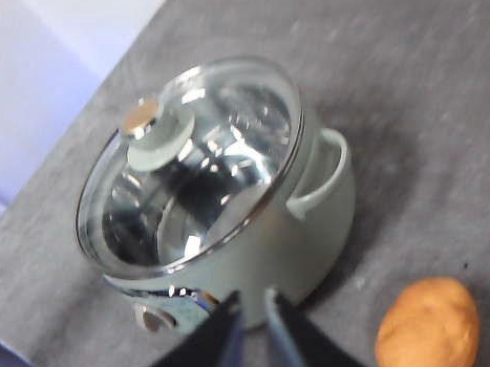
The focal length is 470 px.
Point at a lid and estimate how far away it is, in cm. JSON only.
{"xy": [199, 153], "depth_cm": 50.0}
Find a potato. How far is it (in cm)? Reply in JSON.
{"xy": [428, 332], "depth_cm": 31.2}
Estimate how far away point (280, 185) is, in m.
0.34
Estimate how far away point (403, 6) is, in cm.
59.6
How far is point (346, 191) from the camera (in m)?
0.41
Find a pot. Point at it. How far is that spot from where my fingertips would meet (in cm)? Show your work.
Where the fingertips would meet: pixel (255, 301), depth ≈ 13.4 cm
Pot: pixel (218, 193), depth ≈ 51.8 cm
Forward = object depth - fingertip depth = 51.8 - 13.4 = 38.4 cm
Right of the fingertips ≈ -4.1 cm
Down from the fingertips ≈ -4.5 cm
Distance = √(forward² + right² + down²) = √(38.4² + (-4.1)² + (-4.5)²) = 38.9 cm
